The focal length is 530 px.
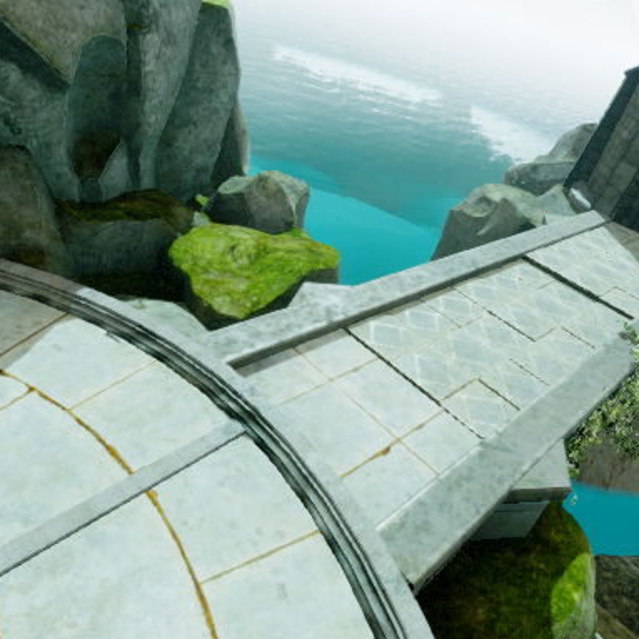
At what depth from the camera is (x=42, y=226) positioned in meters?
8.42

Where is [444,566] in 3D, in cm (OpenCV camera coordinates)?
(157, 306, 653)

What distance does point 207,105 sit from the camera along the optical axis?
37.2ft

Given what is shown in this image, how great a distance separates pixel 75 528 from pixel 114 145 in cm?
685

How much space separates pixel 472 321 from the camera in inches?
377

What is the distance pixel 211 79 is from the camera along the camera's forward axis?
1107cm

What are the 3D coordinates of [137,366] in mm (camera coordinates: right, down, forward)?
(-2252, 582, 6921)

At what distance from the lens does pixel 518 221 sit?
1598 cm

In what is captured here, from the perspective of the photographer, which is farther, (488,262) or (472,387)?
(488,262)

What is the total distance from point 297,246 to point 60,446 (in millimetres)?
5994

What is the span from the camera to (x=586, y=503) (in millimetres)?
13489

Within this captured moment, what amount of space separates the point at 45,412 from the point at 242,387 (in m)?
2.12

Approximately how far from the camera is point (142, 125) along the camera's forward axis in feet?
31.7

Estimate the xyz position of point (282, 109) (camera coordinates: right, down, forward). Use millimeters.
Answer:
(-4589, -27882, 71167)

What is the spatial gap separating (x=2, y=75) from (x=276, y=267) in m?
4.85

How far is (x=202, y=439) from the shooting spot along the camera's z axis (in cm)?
610

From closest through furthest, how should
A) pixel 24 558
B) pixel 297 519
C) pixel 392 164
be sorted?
pixel 24 558 → pixel 297 519 → pixel 392 164

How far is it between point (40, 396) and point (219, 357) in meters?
2.03

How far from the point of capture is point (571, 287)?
11.7 m

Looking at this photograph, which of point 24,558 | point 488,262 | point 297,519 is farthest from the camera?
point 488,262

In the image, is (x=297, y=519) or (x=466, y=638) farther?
(x=466, y=638)

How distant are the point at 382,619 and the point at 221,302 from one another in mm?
5844

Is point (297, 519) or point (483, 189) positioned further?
point (483, 189)
